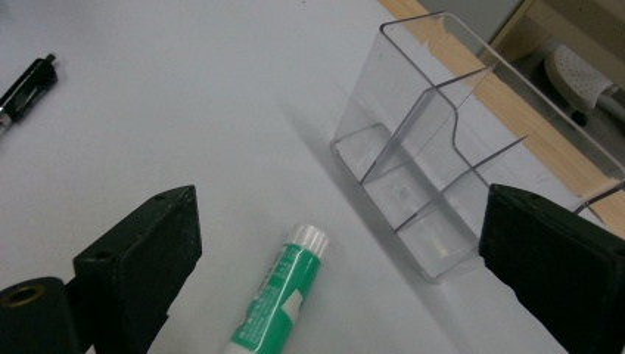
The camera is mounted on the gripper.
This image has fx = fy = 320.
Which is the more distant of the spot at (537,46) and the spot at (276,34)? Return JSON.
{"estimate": "spot at (537,46)"}
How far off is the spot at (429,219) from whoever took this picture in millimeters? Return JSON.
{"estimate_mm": 191}
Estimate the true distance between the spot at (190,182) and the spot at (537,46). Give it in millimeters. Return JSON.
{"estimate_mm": 1902}
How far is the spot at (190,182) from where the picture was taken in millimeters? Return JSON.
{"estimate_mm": 208}
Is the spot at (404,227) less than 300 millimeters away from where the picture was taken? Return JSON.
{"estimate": true}
